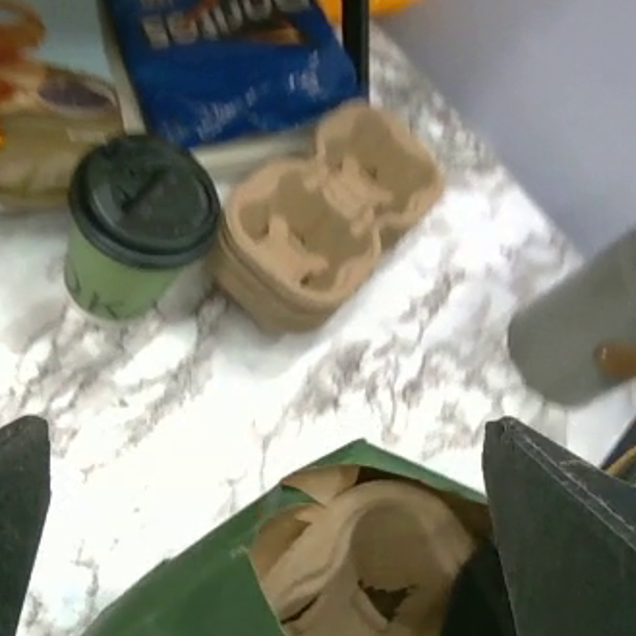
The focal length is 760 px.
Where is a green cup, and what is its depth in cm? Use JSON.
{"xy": [145, 205], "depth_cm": 43.1}
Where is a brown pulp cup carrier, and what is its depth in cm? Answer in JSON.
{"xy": [308, 227], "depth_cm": 56.2}
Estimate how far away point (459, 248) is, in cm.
70.8
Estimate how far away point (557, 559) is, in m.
0.11
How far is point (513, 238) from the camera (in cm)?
74.8
